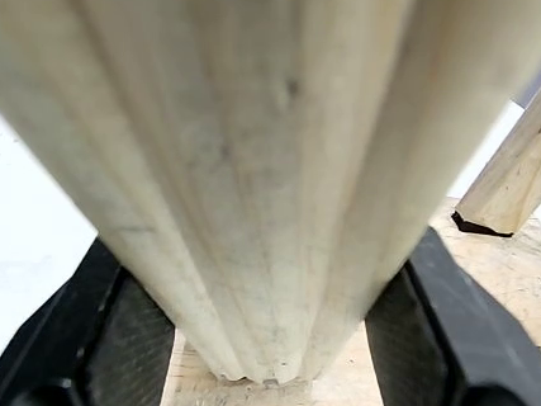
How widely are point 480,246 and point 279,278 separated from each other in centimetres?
19.1

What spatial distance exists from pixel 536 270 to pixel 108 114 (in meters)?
0.230

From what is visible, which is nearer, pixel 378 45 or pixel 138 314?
pixel 378 45

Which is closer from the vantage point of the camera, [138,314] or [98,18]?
[98,18]

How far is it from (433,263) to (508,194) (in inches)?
7.34

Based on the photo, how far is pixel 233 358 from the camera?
0.094m

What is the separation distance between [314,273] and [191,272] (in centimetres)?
1.9

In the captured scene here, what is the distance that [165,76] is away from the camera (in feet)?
0.119

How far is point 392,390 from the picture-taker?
0.231ft

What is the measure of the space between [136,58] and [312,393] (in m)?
0.119

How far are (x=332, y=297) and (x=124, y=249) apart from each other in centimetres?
3.6

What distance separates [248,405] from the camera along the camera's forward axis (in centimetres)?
12.0

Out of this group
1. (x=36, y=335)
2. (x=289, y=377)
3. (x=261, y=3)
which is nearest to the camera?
(x=261, y=3)

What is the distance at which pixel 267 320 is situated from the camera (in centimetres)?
7.3

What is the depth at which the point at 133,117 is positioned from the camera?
4.0cm

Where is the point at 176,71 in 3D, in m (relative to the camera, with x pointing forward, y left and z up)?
(0.036, 0.009, 0.012)

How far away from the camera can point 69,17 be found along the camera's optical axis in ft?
0.107

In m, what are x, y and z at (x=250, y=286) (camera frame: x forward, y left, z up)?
(0.063, 0.003, -0.013)

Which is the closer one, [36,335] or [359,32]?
[359,32]

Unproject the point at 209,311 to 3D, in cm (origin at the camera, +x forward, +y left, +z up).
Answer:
(7.1, 1.1, -2.0)

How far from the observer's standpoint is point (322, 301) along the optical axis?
7.0 centimetres

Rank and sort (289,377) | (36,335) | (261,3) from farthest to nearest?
(289,377) → (36,335) → (261,3)

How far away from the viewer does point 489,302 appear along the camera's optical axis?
0.199 ft
